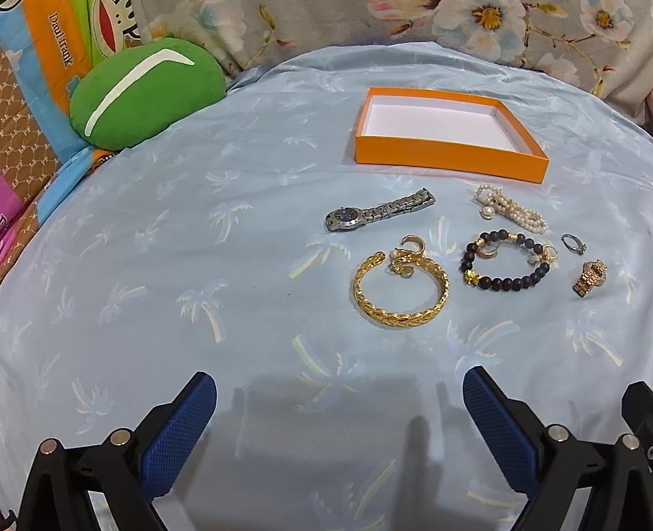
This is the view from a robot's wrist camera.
- Depth to the orange box at <449, 161>, please. Answer in m. Reply in plain English.
- Seen from the camera, the orange box at <449, 161> lies at a depth of 0.271 meters.
- depth of the watch at <375, 213>
Answer in m. Reply in plain English.
- The range from the camera to the watch at <375, 213> is 0.234 meters.
- How much distance separates the camera from the spot at <460, 65>, in m? Reply in plain English.
- Looking through the camera, the spot at <460, 65> is about 0.459 meters away.
- How far does the camera sit from the spot at <354, 36>, in m? Reply in plain English.
- Judging by eye, the spot at <354, 36> is 0.529 meters from the camera.
- distance camera the spot at <319, 425>
Answer in m. Reply in plain English.
- The camera depth at the spot at <319, 425> is 0.135 meters.
- distance camera the spot at <84, 268>
Answer in m. Reply in plain English.
- The camera depth at the spot at <84, 268> is 0.243 meters.
- Does the spot at <214, 426> appear closer to the camera than the spot at <362, 41> in this picture?
- Yep.
- Find out if the spot at <461, 67> is farther than 1 meter from the camera
- Nope.
